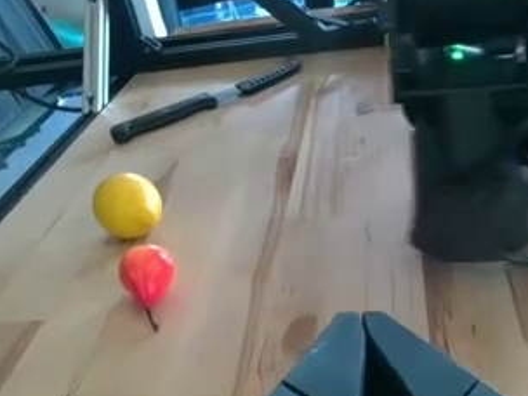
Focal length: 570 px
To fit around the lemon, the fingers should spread 2in.
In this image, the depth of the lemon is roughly 14in.
